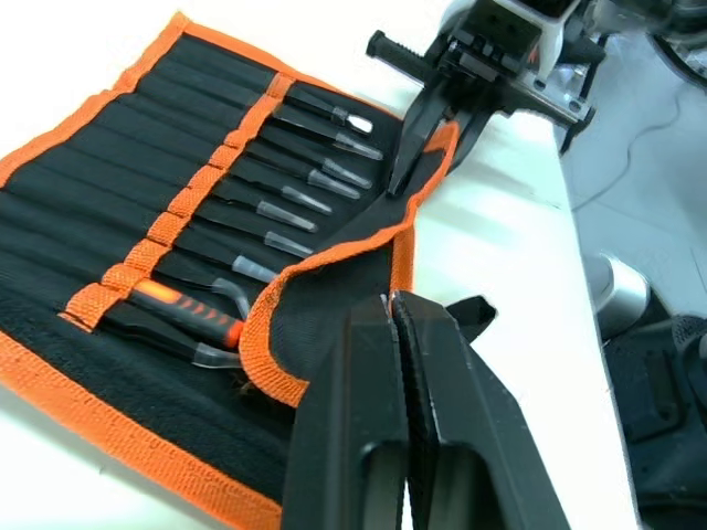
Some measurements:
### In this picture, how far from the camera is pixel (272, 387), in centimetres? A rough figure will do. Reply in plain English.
Close to 13 cm.

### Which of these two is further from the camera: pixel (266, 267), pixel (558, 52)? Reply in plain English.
Pixel (558, 52) is the more distant one.

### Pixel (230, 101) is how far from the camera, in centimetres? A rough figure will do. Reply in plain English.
It's roughly 22 cm from the lens.

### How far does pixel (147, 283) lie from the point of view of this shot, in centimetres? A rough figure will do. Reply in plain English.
Its depth is about 15 cm.

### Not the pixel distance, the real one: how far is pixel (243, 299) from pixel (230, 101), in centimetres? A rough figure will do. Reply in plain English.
Around 12 cm, point to point.

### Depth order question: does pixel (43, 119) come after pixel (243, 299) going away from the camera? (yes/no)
yes

